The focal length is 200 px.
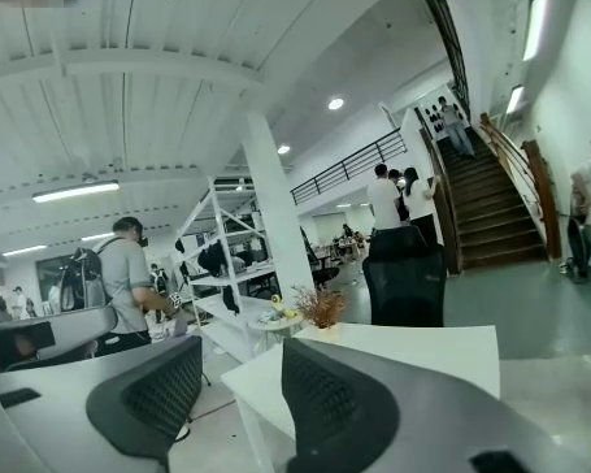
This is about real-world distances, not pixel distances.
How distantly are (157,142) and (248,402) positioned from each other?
2618 mm

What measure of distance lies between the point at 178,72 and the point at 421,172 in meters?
3.01

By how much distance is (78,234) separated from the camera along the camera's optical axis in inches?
116.67

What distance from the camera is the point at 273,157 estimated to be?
1.84m

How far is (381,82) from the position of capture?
5.27 m

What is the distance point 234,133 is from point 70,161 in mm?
2086

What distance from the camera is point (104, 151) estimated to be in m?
1.50

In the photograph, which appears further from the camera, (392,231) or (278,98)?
(278,98)

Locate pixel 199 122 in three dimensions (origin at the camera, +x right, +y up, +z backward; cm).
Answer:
(-103.4, 132.6, -188.8)

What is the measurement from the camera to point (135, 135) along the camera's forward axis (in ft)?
5.19

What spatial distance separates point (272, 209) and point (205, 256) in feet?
2.54

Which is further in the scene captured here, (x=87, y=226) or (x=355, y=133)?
(x=355, y=133)

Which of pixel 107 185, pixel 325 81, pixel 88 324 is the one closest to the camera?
pixel 88 324

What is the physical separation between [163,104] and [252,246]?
5.55 meters

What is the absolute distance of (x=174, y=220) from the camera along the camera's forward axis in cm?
457.6

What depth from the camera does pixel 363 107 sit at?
6330 mm

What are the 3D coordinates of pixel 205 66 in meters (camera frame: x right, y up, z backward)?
(-0.621, 1.354, -1.164)

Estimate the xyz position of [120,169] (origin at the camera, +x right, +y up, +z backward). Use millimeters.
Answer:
(-2331, 966, -1940)

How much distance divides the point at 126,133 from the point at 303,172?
23.082ft

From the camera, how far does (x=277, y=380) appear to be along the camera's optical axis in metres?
0.57

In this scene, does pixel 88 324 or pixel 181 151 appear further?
pixel 181 151

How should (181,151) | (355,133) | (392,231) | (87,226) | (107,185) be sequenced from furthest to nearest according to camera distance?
(355,133), (87,226), (181,151), (107,185), (392,231)

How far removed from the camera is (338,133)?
6.91 metres
